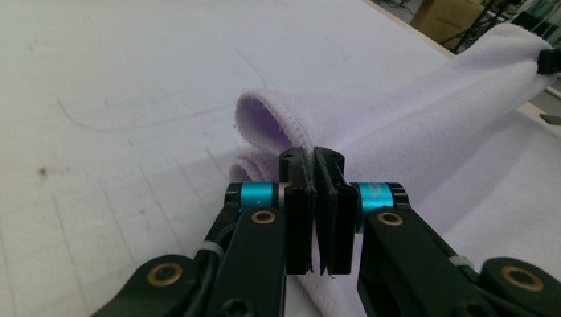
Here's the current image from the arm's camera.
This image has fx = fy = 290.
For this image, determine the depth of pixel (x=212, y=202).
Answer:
roughly 15.5cm
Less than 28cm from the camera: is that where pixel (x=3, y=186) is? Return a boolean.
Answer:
true
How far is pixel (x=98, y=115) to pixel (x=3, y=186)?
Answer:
roughly 6.0cm
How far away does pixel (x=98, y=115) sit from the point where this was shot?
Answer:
roughly 17.3cm
